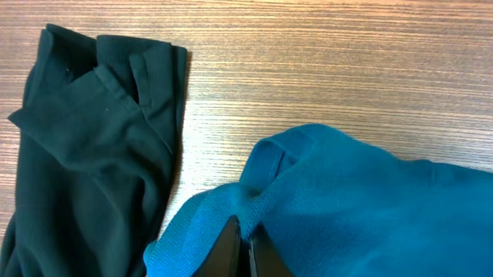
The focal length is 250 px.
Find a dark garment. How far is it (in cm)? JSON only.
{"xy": [100, 115], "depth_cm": 19.1}
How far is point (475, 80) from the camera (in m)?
0.198
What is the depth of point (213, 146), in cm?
21.2
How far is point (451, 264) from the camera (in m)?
0.185
